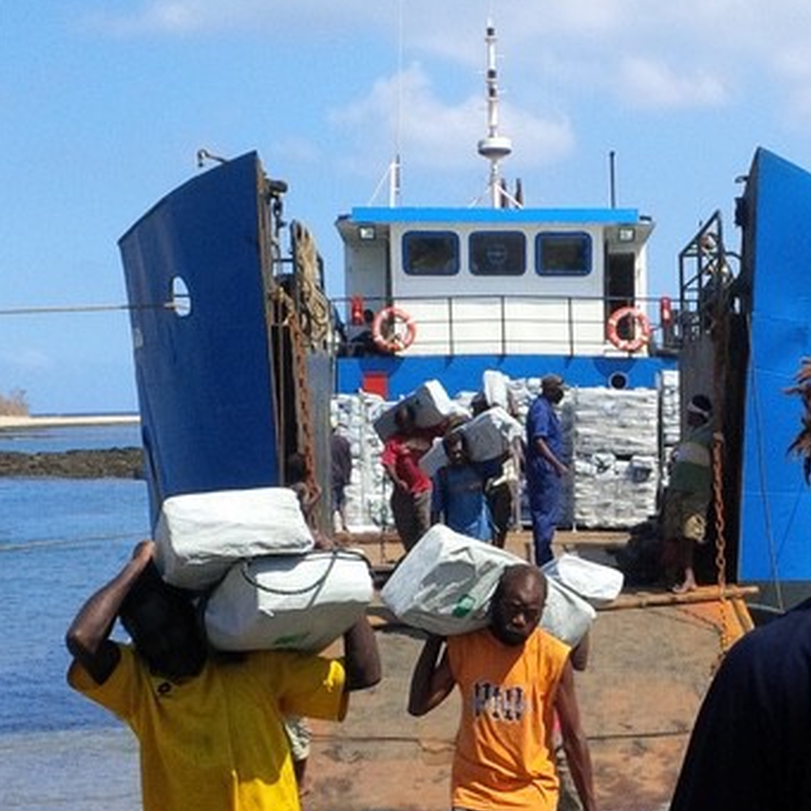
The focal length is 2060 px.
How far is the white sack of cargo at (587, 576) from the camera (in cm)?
702.0
